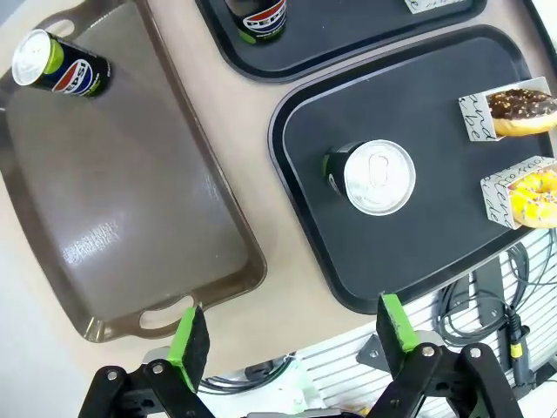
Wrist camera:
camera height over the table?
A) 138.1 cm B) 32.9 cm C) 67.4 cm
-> B
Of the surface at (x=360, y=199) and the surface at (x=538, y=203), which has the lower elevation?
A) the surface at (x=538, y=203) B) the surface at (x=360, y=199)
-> A
